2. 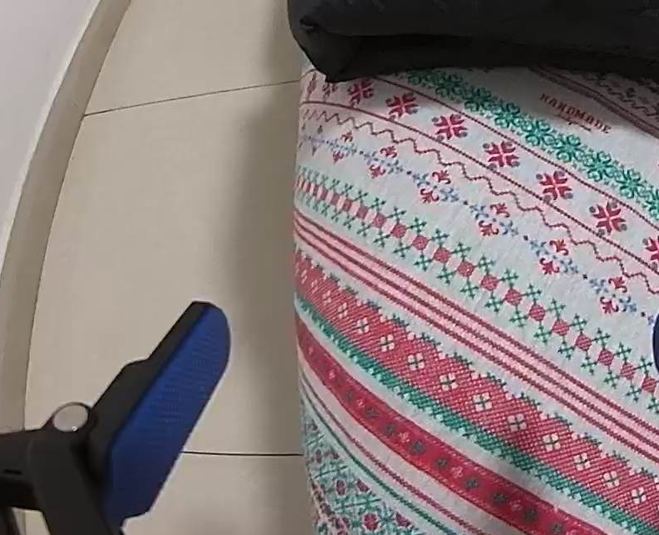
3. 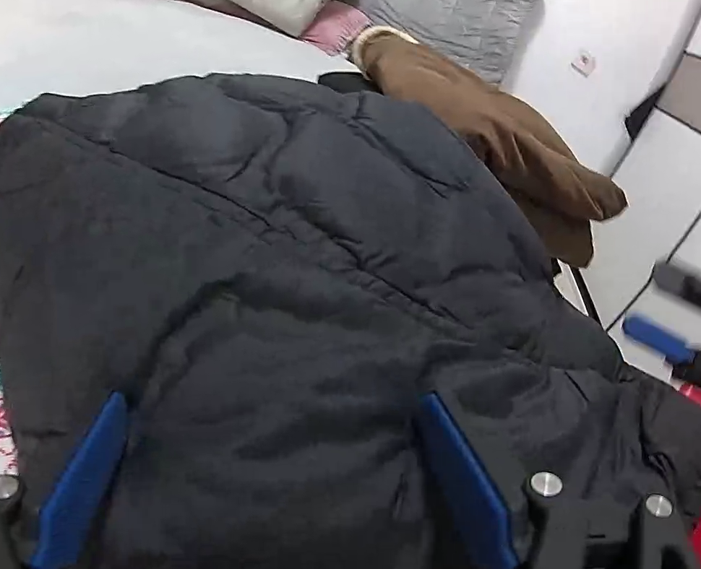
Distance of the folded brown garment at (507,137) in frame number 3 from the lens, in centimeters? 48.6 cm
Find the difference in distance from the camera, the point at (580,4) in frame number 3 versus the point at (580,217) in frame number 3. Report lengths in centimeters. 96.1 cm
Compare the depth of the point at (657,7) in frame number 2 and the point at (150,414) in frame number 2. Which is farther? The point at (657,7) in frame number 2
